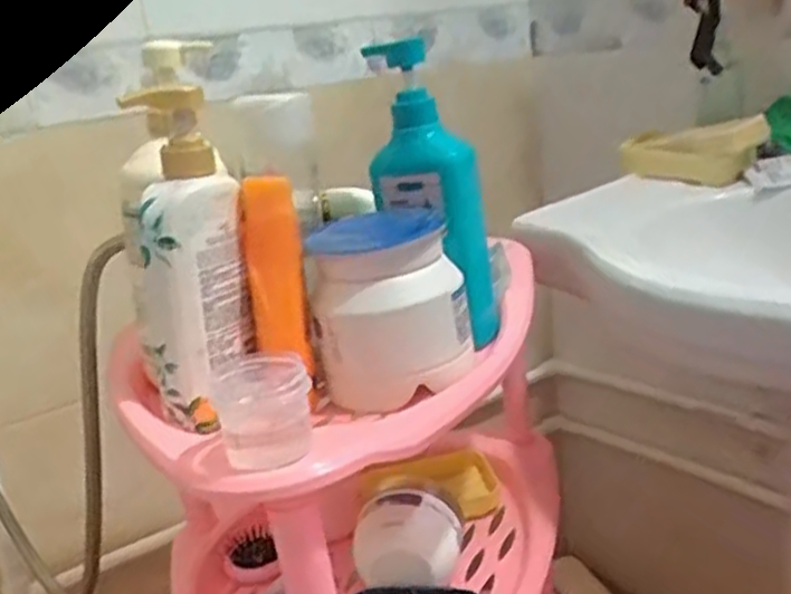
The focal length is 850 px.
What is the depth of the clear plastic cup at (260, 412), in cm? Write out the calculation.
Edges: (260, 353), (260, 470)
Physical span ≈ 6.5 cm
Span in the image = 470 - 353 = 117 px
Distance from the camera = focal length * physical span / span in the image = 850 * 6.5 / 117 = 47.2 cm
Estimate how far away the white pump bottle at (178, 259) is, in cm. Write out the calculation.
Edges: (172, 84), (203, 434)
Physical span ≈ 23.3 cm
Span in the image = sqrt((203 - 172)^2 + (434 - 84)^2) = 351 px
Distance from the camera = focal length * physical span / span in the image = 850 * 23.3 / 351 = 56.4 cm
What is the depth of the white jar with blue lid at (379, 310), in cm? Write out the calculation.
Edges: (388, 210), (388, 412)
Physical span ≈ 14.3 cm
Span in the image = 412 - 210 = 202 px
Distance from the camera = focal length * physical span / span in the image = 850 * 14.3 / 202 = 60.2 cm
